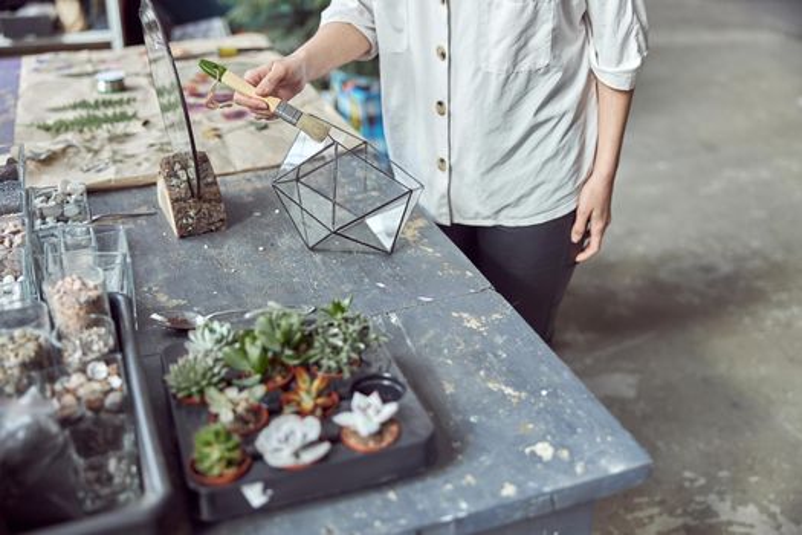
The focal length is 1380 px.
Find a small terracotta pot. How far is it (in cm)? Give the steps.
Pixel: (223, 476)
Opposite edges: (194, 477), (249, 468)
Span in pixels = sqrt((249 - 194)**2 + (477 - 468)**2) = 56 px
True span ~ 6.1 cm
Distance from the camera = focal length * true span / span in pixels = 1380 * 6.1 / 56 = 150.3 cm
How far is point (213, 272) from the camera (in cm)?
201.3
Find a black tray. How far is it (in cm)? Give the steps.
Pixel: (315, 476)
Opposite edges: (184, 466), (431, 445)
Span in pixels = sqrt((431 - 184)**2 + (466 - 445)**2) = 248 px
True span ~ 28.0 cm
Distance from the camera = focal length * true span / span in pixels = 1380 * 28.0 / 248 = 155.8 cm
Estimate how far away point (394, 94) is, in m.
2.29
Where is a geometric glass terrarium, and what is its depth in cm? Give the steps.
Pixel: (346, 193)
Opposite edges: (281, 165), (407, 219)
Span in pixels = sqrt((407 - 281)**2 + (219 - 165)**2) = 137 px
True span ~ 21.4 cm
Distance from the camera = focal length * true span / span in pixels = 1380 * 21.4 / 137 = 215.6 cm
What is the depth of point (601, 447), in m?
1.63
